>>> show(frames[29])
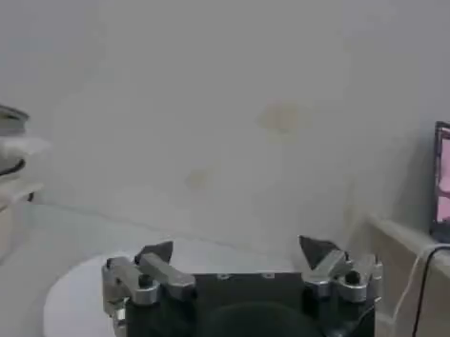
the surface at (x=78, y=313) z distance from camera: 378 mm
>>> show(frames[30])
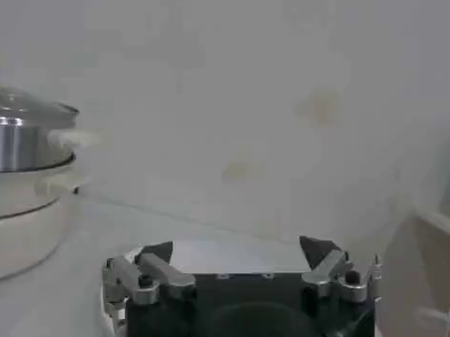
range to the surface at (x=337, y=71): 657 mm
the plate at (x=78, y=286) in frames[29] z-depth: 418 mm
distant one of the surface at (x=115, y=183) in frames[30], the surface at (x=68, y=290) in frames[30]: the surface at (x=115, y=183) in frames[30]
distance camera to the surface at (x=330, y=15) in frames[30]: 640 mm
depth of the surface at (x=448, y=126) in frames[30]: 663 mm
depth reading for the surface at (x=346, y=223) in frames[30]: 708 mm
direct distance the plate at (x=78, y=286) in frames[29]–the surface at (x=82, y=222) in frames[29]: 269 mm
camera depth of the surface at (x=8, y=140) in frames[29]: 382 mm
